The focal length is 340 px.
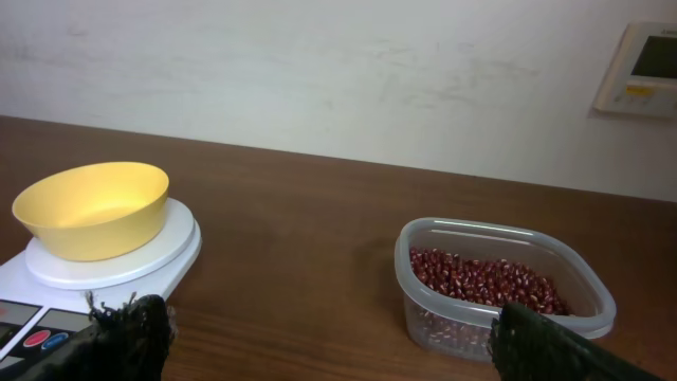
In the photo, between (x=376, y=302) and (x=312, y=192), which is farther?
(x=312, y=192)

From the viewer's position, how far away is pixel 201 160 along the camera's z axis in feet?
1.921

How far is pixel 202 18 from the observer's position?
1.827ft

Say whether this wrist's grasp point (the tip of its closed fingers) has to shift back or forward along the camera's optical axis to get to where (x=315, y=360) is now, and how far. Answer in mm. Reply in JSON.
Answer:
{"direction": "forward", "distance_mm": 179}

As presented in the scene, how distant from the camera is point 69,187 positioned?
13.33 inches

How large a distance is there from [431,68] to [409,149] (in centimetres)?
14.1

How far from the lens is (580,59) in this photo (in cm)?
51.1

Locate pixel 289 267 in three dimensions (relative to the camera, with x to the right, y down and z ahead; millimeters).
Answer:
(-50, 83, 369)

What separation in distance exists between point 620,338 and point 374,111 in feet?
1.420

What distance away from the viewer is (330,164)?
610 mm

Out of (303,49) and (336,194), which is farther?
(303,49)

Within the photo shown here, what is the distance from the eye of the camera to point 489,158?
600mm

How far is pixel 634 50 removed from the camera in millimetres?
486

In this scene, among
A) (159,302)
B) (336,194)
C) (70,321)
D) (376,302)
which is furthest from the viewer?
(336,194)

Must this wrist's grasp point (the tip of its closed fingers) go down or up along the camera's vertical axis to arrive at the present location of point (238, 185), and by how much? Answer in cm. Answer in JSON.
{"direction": "up", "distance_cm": 4.1}

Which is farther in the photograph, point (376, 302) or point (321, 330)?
point (376, 302)

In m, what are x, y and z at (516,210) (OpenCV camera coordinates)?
(0.276, 0.031, 0.520)

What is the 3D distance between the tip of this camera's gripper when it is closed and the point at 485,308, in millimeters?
182

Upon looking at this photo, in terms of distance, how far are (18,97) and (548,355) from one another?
923 millimetres

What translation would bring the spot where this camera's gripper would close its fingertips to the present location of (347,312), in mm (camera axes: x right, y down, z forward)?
(11, 79, 224)

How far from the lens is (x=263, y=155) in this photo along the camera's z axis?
62.4 centimetres

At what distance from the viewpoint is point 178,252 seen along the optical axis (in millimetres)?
327

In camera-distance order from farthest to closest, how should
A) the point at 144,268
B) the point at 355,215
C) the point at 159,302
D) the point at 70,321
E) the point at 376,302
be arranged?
the point at 355,215 → the point at 376,302 → the point at 144,268 → the point at 70,321 → the point at 159,302

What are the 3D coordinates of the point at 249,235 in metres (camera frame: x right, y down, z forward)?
(-0.103, 0.055, 0.411)

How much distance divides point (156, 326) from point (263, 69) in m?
0.553

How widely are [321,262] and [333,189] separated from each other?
6.68 inches

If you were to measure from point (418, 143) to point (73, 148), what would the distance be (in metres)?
0.596
